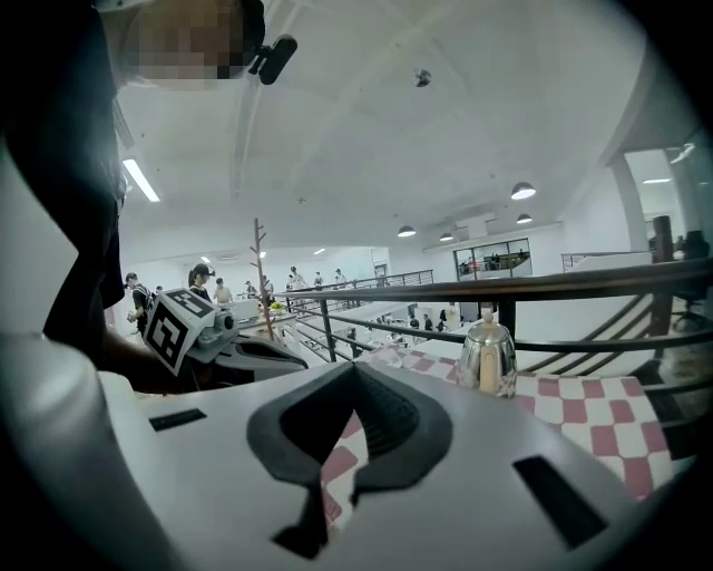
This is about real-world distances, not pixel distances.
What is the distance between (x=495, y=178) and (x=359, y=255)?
4850 millimetres

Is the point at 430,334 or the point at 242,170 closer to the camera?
the point at 430,334

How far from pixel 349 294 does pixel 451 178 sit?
4.26m

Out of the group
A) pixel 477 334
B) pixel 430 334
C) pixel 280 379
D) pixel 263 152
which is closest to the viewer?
pixel 280 379

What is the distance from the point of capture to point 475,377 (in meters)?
0.30

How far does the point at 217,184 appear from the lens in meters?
2.60

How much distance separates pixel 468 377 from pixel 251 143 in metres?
3.79

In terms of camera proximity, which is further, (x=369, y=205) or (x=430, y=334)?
(x=369, y=205)

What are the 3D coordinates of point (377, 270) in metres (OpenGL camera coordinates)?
(0.713, 0.449, -6.180)

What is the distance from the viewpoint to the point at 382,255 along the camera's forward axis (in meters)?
6.23

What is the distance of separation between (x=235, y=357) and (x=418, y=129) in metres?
3.67

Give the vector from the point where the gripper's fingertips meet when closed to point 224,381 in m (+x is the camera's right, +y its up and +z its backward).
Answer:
(-0.145, -0.061, -0.039)

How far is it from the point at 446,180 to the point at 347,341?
443.5cm

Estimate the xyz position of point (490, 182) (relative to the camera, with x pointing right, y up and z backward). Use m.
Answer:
(3.404, 2.569, -3.263)

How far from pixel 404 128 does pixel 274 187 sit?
2.97 meters

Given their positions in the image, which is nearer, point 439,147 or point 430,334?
point 430,334

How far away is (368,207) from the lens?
4646mm

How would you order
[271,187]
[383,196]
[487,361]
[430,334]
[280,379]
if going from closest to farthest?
[280,379], [487,361], [430,334], [271,187], [383,196]

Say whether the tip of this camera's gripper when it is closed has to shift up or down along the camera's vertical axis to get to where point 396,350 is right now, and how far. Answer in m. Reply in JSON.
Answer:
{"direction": "down", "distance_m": 0.265}

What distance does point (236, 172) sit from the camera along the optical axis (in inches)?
97.47

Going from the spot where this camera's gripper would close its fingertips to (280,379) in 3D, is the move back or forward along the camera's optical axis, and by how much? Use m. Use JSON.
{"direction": "back", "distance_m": 0.032}

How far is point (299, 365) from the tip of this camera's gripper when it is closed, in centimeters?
10.8

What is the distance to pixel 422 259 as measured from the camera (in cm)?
653.6

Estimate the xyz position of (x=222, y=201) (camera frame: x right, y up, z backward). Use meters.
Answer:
(-3.193, 1.915, -3.101)

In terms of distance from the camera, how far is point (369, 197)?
424.3cm

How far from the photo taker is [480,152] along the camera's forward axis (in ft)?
8.04

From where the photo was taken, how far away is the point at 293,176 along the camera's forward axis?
315.2 cm
